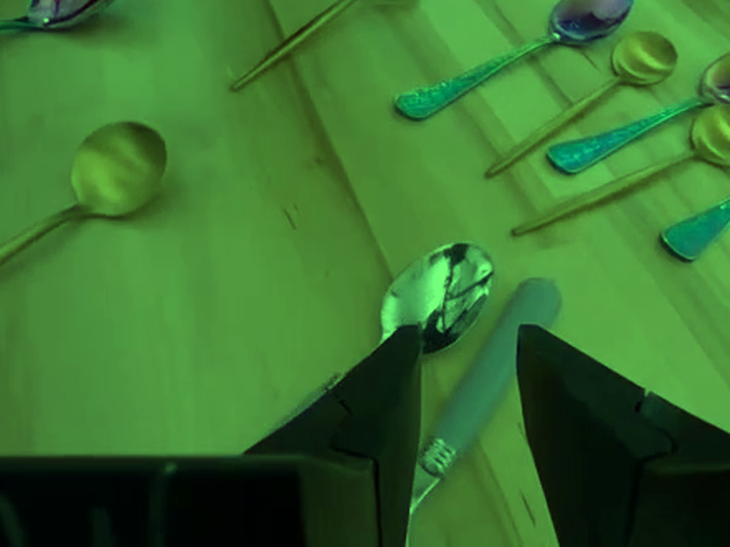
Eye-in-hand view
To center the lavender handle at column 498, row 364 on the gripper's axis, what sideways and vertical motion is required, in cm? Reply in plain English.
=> The planar move that aligns the end effector with the lavender handle at column 498, row 364 is 1.6 cm to the right and 5.2 cm down.
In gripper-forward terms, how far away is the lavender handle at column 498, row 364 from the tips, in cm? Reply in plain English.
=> The approach depth from the fingertips to the lavender handle at column 498, row 364 is about 7.5 cm.
